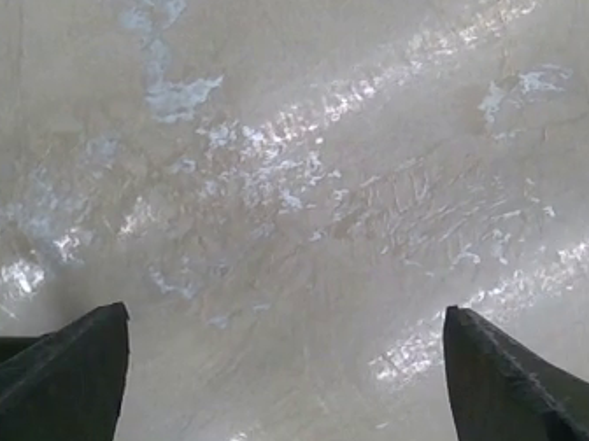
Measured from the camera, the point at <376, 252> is 29.5 cm away.
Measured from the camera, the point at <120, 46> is 28.5 cm away.
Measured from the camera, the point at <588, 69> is 29.8 cm away.
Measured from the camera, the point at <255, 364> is 29.4 cm away.
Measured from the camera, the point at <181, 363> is 29.2 cm away.
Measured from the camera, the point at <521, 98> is 29.6 cm away.
